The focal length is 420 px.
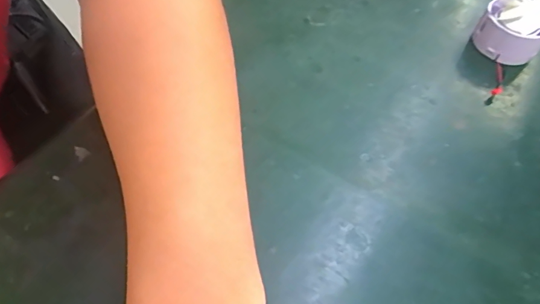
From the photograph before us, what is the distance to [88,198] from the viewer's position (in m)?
0.235

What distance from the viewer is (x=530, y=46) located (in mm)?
306

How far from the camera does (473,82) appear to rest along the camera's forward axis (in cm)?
31.1

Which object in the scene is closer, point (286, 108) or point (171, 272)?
point (171, 272)

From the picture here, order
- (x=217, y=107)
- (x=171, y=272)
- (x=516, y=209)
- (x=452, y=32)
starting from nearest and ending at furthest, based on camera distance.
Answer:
1. (x=171, y=272)
2. (x=217, y=107)
3. (x=516, y=209)
4. (x=452, y=32)

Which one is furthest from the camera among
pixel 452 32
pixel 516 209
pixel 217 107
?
pixel 452 32

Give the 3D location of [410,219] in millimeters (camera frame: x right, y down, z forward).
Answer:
(79, 38, 241)

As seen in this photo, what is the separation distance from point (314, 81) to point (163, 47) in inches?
4.71

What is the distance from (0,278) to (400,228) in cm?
21.0

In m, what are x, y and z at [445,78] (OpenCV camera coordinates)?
(0.127, -0.053, 0.309)

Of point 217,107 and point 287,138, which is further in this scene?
point 287,138

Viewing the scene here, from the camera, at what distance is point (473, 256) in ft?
0.759

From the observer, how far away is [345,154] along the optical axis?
0.870 feet

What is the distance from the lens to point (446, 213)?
246mm

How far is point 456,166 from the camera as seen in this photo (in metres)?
0.266

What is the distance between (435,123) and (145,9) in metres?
0.195

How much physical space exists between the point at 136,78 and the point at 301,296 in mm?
140

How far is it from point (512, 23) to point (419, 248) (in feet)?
0.596

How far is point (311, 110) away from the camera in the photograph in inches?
11.11

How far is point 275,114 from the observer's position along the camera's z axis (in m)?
0.277

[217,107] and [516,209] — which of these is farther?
[516,209]

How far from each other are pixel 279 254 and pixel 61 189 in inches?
5.04

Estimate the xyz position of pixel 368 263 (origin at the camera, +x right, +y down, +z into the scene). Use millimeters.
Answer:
(52, 59, 227)
